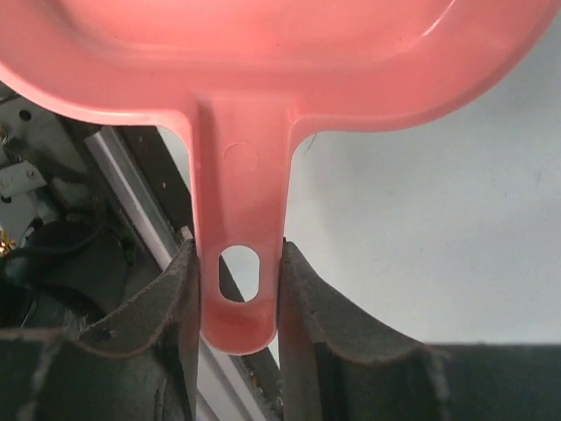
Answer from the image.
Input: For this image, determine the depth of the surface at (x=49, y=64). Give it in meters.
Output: I'd say 0.105 m.
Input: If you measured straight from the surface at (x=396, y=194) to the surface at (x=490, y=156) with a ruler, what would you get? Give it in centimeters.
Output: About 5.9 cm, straight-line.
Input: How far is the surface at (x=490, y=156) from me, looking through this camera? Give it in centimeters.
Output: Roughly 27.0 cm.
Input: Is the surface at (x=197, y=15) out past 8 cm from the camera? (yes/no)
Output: Yes
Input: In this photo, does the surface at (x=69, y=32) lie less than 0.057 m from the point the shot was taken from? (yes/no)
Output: No
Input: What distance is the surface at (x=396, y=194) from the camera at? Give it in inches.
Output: 11.0 in.
